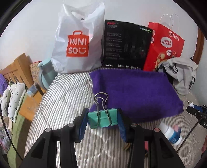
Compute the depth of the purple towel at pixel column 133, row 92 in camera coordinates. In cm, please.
26.8

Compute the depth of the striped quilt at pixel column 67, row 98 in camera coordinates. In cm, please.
25.5

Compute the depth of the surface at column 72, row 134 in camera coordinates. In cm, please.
6.5

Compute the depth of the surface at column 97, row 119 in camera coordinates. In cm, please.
10.8

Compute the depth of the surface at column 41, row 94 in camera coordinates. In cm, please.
46.3

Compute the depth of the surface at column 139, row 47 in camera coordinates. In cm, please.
28.6

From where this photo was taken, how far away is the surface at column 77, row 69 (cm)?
32.2

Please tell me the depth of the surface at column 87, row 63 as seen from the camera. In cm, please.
31.4

